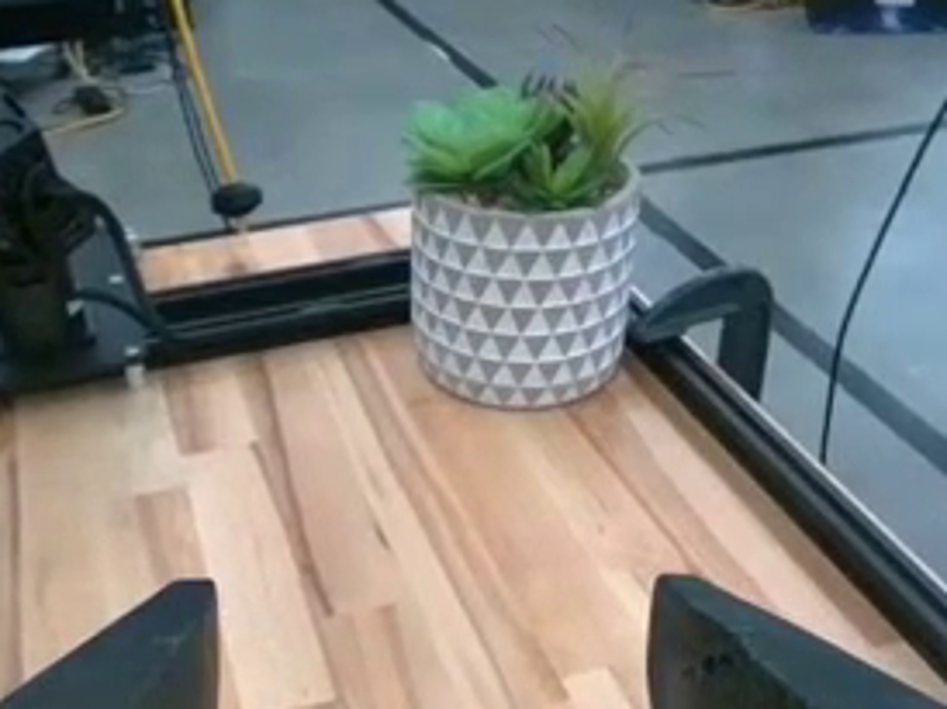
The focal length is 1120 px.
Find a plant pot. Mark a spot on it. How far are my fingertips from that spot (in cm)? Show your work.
Where the fingertips would meet: at (445, 624), depth ≈ 10.9 cm
Plant pot: at (520, 271), depth ≈ 61.6 cm
Ahead = object depth - fingertip depth = 61.6 - 10.9 = 50.7 cm
Right of the fingertips ≈ 9.0 cm
Down from the fingertips ≈ -10.8 cm
Total distance = √(ahead² + right² + down²) = √(50.7² + 9.0² + (-10.8)²) = 52.6 cm
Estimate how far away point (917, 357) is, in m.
2.277
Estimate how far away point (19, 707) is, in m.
0.075
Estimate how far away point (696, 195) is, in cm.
300.8
